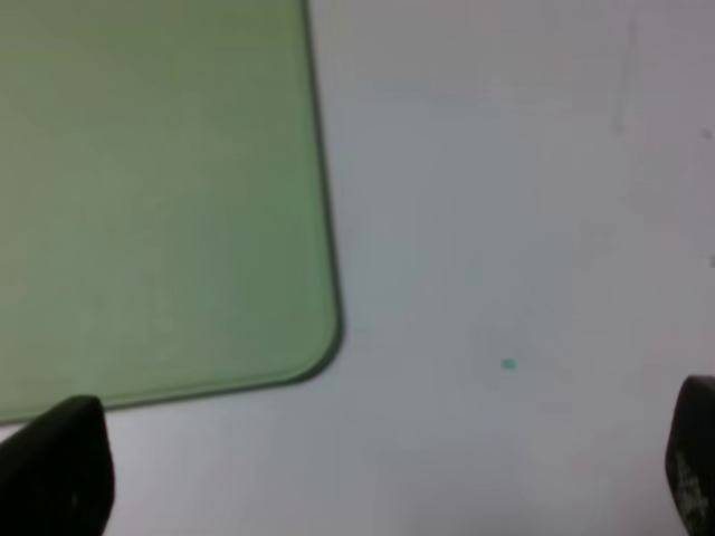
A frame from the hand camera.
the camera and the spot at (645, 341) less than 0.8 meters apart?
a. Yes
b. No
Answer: a. Yes
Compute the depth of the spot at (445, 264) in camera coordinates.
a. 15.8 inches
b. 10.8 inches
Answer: a. 15.8 inches
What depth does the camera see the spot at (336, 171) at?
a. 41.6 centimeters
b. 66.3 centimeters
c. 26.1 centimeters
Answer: a. 41.6 centimeters
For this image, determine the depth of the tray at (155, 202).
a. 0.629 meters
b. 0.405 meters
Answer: b. 0.405 meters
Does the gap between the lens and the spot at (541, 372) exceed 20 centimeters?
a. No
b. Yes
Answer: b. Yes
